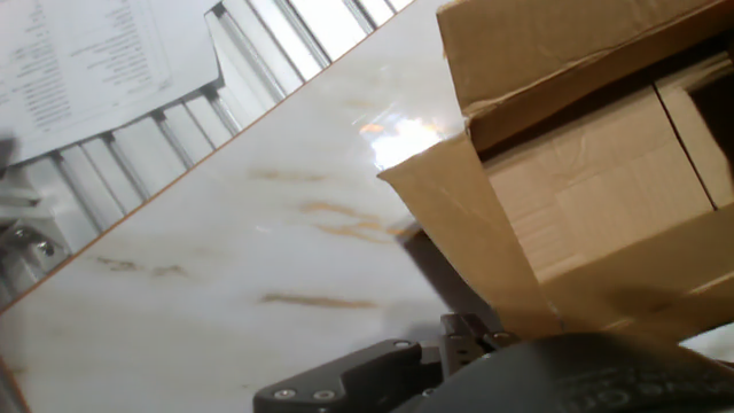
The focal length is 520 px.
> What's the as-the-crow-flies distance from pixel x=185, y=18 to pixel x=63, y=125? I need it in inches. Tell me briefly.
distance from pixel x=185, y=18 to pixel x=63, y=125 is roughly 5.2 inches
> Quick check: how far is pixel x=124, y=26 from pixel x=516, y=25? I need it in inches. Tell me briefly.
From pixel x=124, y=26 to pixel x=516, y=25 it is 13.4 inches.
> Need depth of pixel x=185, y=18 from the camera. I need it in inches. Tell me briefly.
In camera coordinates, pixel x=185, y=18 has a depth of 16.6 inches.
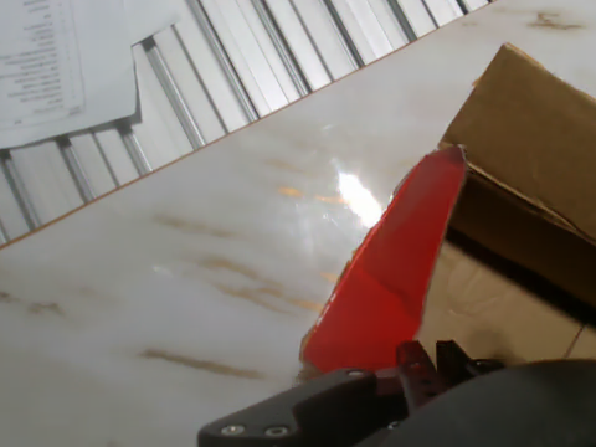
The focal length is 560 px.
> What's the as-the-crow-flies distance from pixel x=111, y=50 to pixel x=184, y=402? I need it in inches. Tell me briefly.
distance from pixel x=111, y=50 to pixel x=184, y=402 is roughly 10.5 inches
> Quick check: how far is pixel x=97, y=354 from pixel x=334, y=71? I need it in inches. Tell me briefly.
From pixel x=97, y=354 to pixel x=334, y=71 it is 10.7 inches.
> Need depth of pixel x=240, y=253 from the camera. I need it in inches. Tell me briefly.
In camera coordinates, pixel x=240, y=253 has a depth of 16.3 inches.
